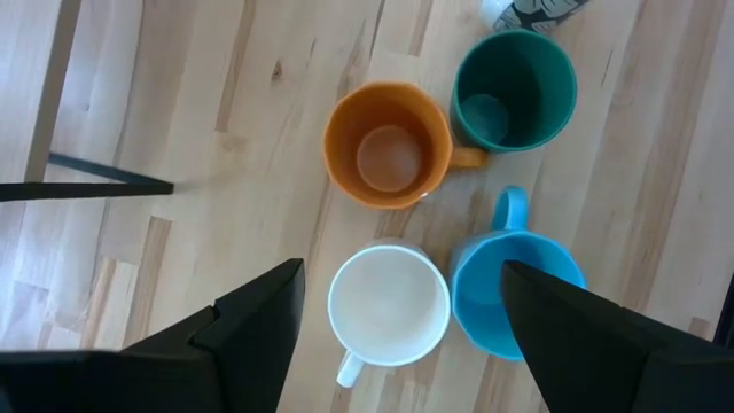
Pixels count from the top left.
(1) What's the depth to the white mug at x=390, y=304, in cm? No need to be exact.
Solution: About 33 cm
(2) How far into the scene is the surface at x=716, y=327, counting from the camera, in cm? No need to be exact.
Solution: About 33 cm
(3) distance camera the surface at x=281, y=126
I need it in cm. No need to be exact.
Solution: About 35 cm
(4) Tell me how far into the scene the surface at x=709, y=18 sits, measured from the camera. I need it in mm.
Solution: About 322 mm
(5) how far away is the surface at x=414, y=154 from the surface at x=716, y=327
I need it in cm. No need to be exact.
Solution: About 31 cm
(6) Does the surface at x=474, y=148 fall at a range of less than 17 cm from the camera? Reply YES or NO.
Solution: NO
